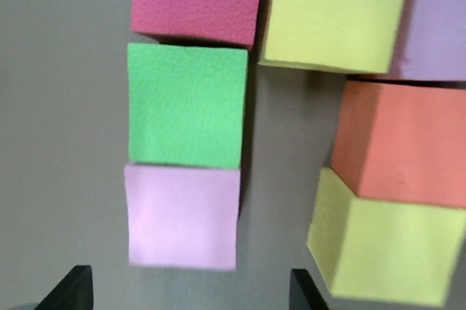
offset fingertips→the green block at [186, 90], gripper frame, all three axes
Round it.
left by 0 inches; up by 4 inches; forward by 0 inches
In the wrist-mounted camera's frame, is an up or a down shift needed to point at the purple block at [182, 208]?
up
